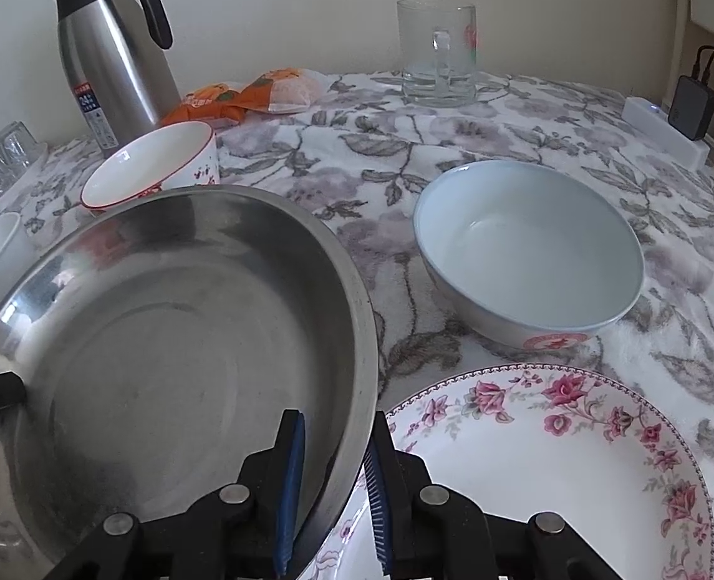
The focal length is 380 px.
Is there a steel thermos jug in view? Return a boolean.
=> True
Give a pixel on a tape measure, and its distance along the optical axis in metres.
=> Not found
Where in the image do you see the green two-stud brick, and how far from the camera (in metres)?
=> Can't see any green two-stud brick
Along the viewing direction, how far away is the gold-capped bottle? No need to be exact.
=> Not in view
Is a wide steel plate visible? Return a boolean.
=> True
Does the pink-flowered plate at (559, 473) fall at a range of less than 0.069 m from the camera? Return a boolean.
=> False
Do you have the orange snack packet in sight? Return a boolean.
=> True
